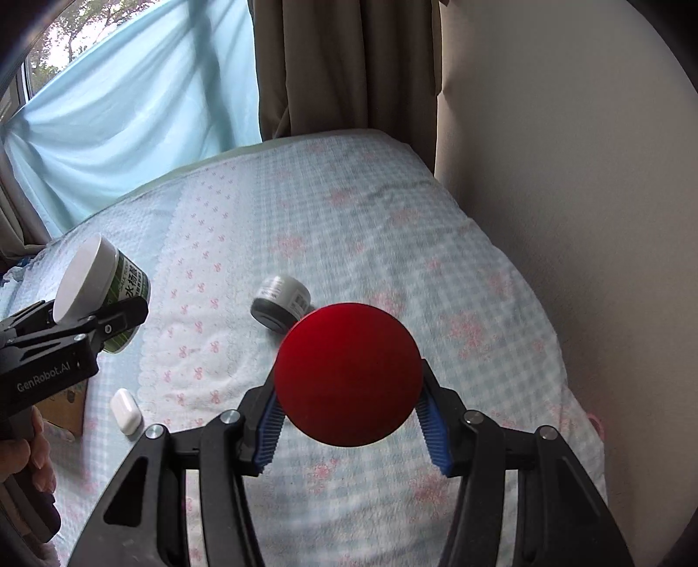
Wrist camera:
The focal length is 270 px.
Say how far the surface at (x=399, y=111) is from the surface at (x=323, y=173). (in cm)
About 38.5 centimetres, straight-line.

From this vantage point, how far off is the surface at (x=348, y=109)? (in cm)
It's 59.3 centimetres away.

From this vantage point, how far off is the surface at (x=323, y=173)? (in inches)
Its depth is about 17.7 inches.

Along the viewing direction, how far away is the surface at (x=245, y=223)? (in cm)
About 38.6 centimetres.

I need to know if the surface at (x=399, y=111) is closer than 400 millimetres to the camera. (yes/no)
No

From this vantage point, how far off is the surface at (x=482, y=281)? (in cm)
About 30.1 centimetres.

